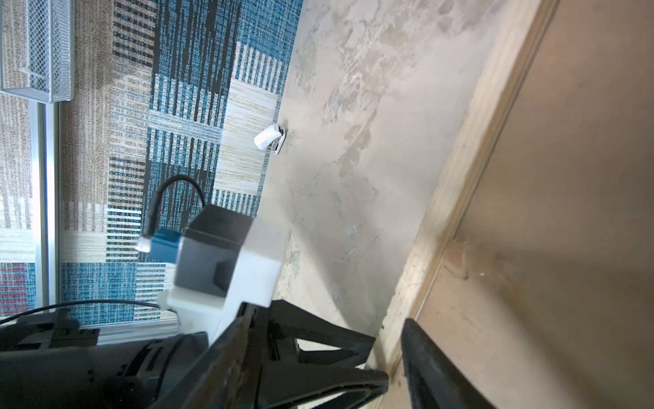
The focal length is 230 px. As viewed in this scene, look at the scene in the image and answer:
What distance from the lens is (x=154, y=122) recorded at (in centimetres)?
49.3

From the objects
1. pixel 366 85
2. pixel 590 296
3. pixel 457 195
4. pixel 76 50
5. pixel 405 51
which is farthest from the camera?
pixel 76 50

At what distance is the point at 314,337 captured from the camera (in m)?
0.158

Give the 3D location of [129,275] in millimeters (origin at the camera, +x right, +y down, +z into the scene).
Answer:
(-494, 176, 587)

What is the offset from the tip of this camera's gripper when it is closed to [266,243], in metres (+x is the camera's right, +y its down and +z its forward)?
(-0.025, -0.032, 0.011)

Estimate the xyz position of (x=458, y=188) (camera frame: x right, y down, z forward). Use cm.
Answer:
(7.4, -0.7, 12.6)

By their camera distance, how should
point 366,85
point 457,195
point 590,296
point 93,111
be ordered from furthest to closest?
point 93,111 > point 366,85 > point 457,195 > point 590,296

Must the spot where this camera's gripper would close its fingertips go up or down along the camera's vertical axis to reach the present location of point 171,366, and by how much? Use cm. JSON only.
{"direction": "down", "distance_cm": 4.4}

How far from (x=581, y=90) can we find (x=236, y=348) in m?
0.168

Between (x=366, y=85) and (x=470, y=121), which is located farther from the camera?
(x=366, y=85)

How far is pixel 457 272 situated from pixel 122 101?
62.4 centimetres

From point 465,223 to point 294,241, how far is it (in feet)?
0.834

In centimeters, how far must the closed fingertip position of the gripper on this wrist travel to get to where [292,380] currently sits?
5.4

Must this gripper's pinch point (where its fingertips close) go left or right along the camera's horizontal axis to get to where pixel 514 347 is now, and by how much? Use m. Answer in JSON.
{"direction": "right", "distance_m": 0.085}

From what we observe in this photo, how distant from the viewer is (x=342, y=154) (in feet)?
0.845

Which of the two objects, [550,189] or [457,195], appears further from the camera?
[457,195]

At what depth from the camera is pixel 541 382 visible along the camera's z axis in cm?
9.3

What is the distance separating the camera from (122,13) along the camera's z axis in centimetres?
41.6

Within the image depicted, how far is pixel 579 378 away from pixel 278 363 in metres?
0.131

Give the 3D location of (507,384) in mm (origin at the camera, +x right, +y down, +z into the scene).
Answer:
(81, 75, 101)

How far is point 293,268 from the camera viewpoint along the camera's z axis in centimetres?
33.9

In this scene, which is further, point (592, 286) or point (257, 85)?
point (257, 85)

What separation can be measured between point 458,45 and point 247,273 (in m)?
0.179

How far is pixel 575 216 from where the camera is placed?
9.2 cm

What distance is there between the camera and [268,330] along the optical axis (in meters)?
0.152

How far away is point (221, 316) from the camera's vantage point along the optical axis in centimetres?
10.6

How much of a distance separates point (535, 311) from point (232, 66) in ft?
1.973
